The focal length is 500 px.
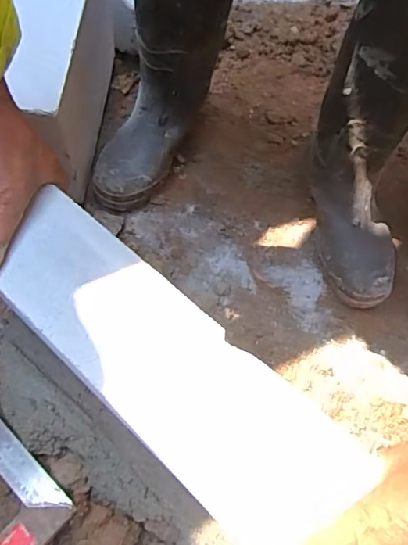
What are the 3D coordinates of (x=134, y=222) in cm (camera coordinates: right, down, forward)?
(-9.7, -6.9, 70.1)

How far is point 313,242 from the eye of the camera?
0.689 m

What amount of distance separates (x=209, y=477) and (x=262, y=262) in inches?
11.01

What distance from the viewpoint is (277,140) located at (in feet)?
2.602

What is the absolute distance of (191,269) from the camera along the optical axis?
2.229ft

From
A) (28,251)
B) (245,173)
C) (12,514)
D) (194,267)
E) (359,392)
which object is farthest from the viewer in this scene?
(245,173)

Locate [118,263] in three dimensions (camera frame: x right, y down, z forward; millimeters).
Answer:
(-72, -7, 421)

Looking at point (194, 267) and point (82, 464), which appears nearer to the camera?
point (82, 464)

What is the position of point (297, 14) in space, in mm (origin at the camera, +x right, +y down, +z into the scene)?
(163, -452, 909)

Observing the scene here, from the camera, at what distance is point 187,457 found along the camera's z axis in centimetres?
54.1

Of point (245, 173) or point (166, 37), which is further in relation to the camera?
point (245, 173)

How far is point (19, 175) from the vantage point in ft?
1.374

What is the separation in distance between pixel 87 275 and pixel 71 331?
0.167 feet

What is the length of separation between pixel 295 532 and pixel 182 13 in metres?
0.566

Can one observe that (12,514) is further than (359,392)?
No

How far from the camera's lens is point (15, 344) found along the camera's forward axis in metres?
0.593

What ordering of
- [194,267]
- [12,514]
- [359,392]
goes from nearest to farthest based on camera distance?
[12,514]
[359,392]
[194,267]

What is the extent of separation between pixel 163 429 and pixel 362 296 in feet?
0.940

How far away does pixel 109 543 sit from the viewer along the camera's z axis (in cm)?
49.5

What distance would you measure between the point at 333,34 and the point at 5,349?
73.3 centimetres

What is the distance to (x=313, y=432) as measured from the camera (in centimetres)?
58.8

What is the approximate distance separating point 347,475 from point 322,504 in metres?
0.045

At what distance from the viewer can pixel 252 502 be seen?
1.746 ft
